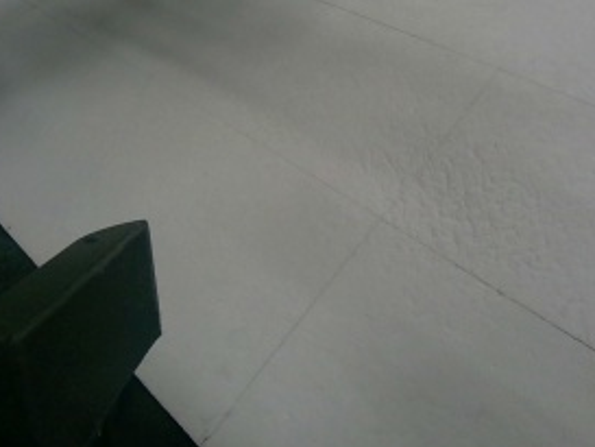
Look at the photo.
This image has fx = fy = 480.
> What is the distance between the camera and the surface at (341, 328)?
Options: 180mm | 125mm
180mm
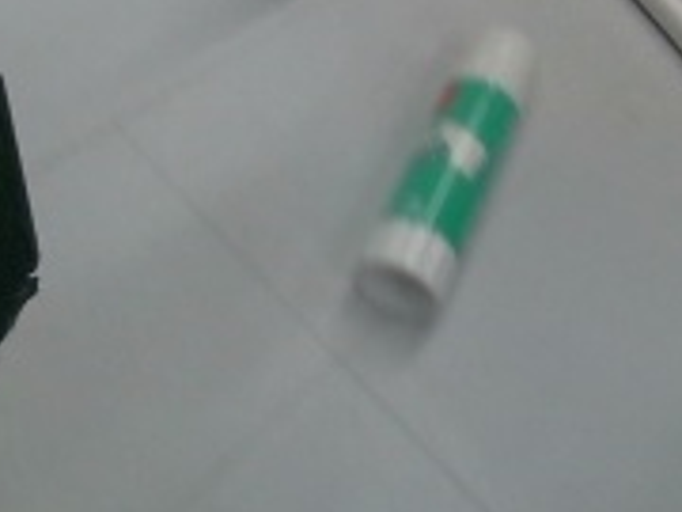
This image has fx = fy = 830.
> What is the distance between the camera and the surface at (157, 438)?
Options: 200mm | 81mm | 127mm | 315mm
200mm
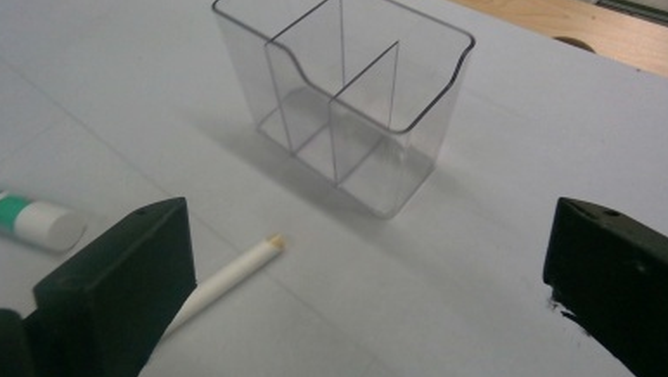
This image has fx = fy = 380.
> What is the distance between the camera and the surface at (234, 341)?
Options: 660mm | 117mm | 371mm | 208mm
208mm
